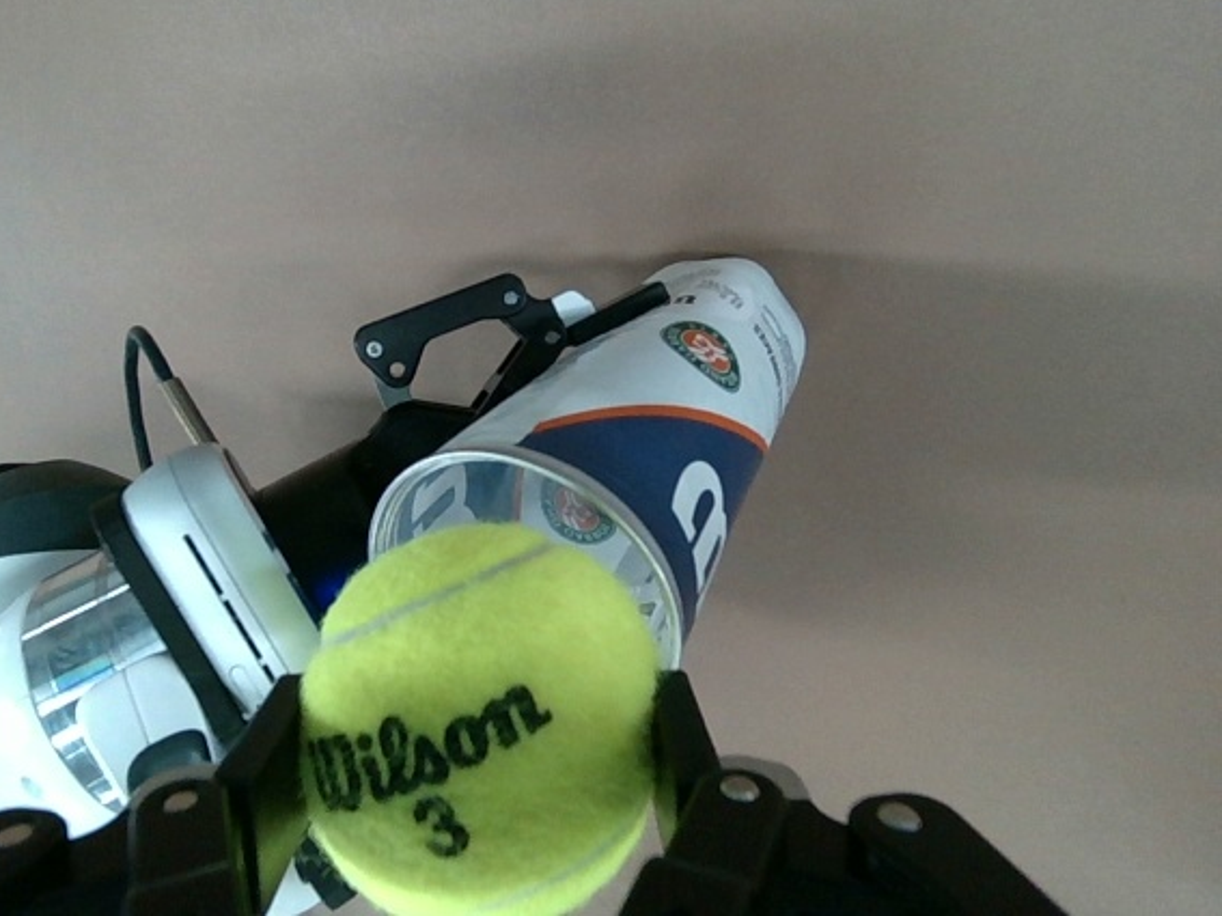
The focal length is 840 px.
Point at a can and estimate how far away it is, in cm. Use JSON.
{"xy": [630, 451], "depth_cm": 19.8}
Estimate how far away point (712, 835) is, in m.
0.101
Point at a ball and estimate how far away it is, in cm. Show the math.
Position in the image: (481, 673)
Endpoints: (304, 719), (649, 719)
Apparent span = 649 − 304 = 345 px
Real span ≈ 5.5 cm
Distance from the camera = focal length × real span / apparent span = 840 × 5.5 / 345 = 13.4 cm
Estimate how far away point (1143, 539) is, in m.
0.326
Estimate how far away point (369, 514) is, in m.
0.251
